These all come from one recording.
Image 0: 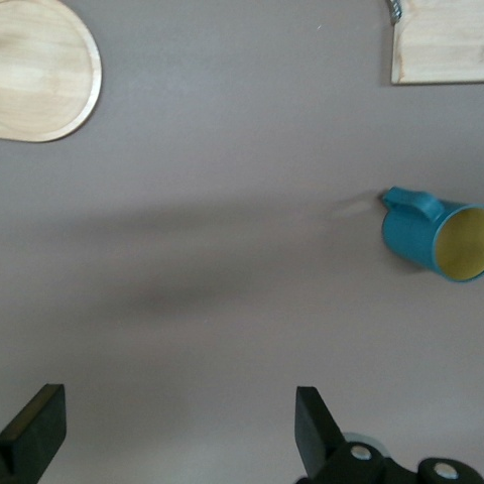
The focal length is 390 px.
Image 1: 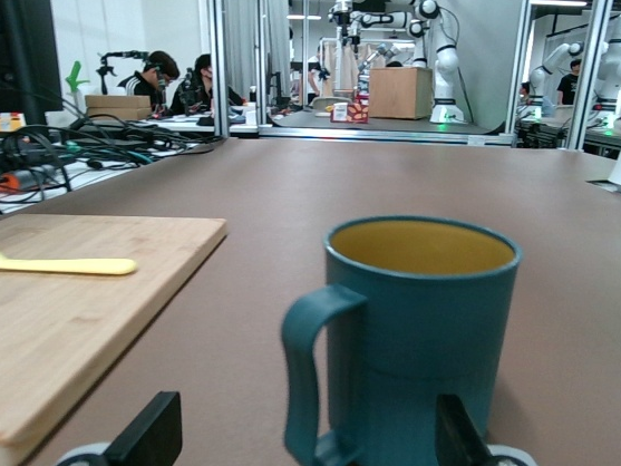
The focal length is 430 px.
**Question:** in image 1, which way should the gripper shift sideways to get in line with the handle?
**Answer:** Left

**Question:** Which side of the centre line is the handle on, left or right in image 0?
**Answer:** Right

